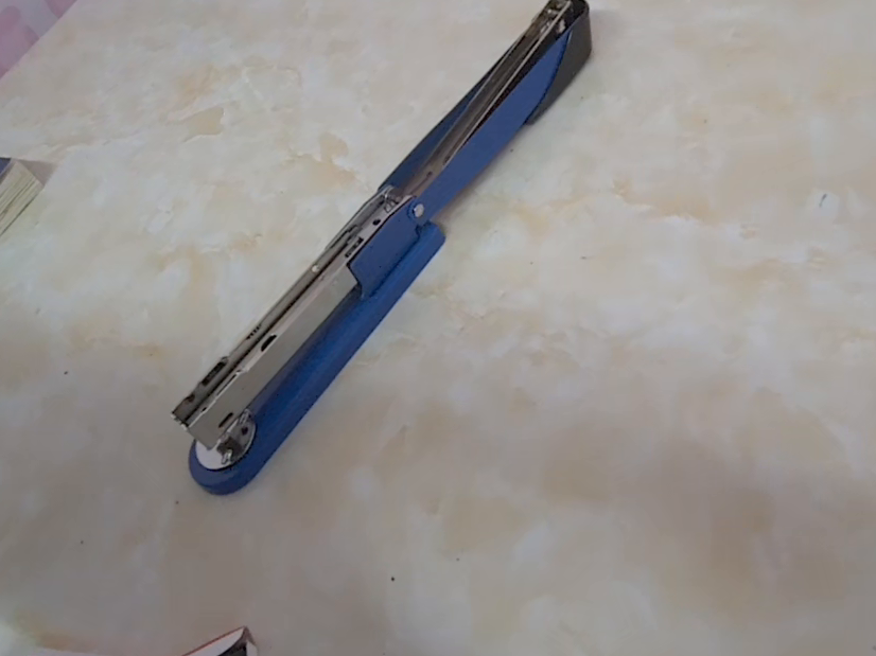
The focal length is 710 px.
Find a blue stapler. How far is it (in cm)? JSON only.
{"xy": [253, 395], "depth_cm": 30.5}
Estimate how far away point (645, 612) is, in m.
0.234
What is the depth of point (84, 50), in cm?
57.2
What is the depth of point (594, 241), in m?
0.320
